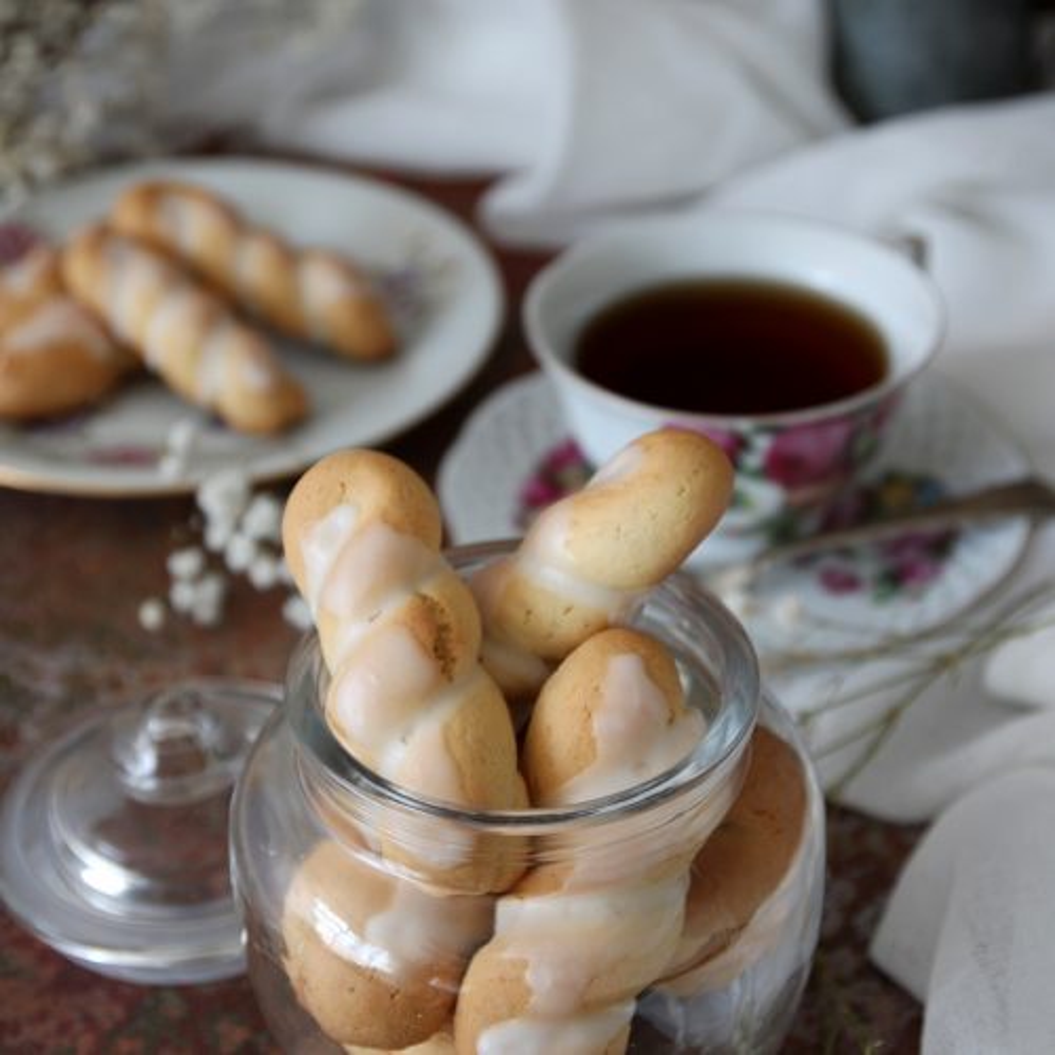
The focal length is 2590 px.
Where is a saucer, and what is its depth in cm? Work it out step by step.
Position in the image: (788, 593)
Edges: (442, 471), (1024, 547)
Size in the image = √((1024 - 442)² + (547 - 471)²) = 587 px
Actual size ≈ 14.9 cm
Distance = focal length · actual size / size in the image = 2590 · 14.9 / 587 = 65.7 cm
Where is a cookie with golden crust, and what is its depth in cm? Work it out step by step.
Position in the image: (406, 657)
Edges: (334, 454), (486, 889)
Size in the image = √((486 - 334)² + (889 - 454)²) = 461 px
Actual size ≈ 7.9 cm
Distance = focal length · actual size / size in the image = 2590 · 7.9 / 461 = 44.4 cm
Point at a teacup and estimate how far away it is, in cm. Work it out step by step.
Position in the image: (747, 431)
Edges: (524, 304), (904, 389)
Size in the image = √((904 - 524)² + (389 - 304)²) = 389 px
Actual size ≈ 10.0 cm
Distance = focal length · actual size / size in the image = 2590 · 10.0 / 389 = 66.6 cm
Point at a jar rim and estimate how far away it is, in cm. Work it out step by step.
Position in the image: (549, 819)
Edges: (300, 752), (760, 693)
Size in the image = √((760 - 300)² + (752 - 693)²) = 464 px
Actual size ≈ 8.1 cm
Distance = focal length · actual size / size in the image = 2590 · 8.1 / 464 = 45.2 cm
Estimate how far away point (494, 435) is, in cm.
68.9
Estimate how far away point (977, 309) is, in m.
0.731
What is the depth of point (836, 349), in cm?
67.6
